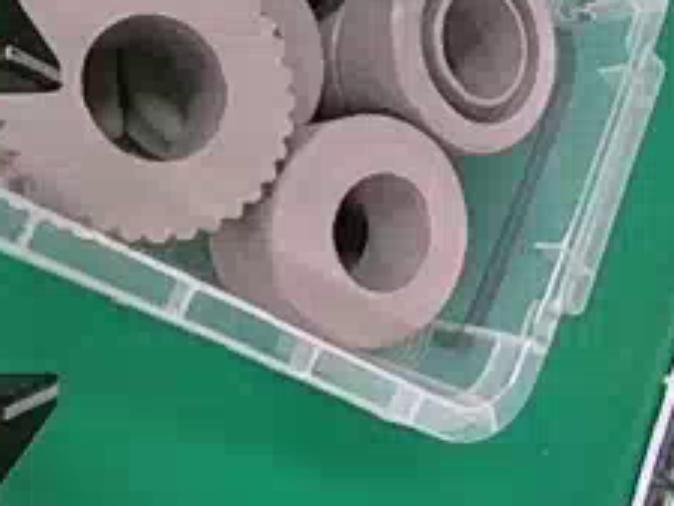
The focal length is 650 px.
- I'm checking: the toothed gear @ (148, 199) further than 500 millimeters from the camera? (yes/no)
- No
- How far back from the lens is the surface at (525, 25) (millimetres)? Roughly is fine.
- 312 millimeters
- What's the distance from my viewpoint to the surface at (507, 220) (millimetres)? Roughly is fine.
- 316 millimeters
- Which is farther out, the surface at (325, 127) or the surface at (561, 360)?
- The surface at (561, 360)
- What's the 3D distance the surface at (561, 360) to the toothed gear @ (148, 199) (millimetres)? Roughly is fine.
- 360 millimeters
- Determine whether the surface at (489, 184) is positioned farther from the camera than the surface at (25, 115). (yes/no)
- Yes
- camera to the surface at (639, 238) distance pls
Give it in millimetres. Roughly is fine.
- 519 millimeters
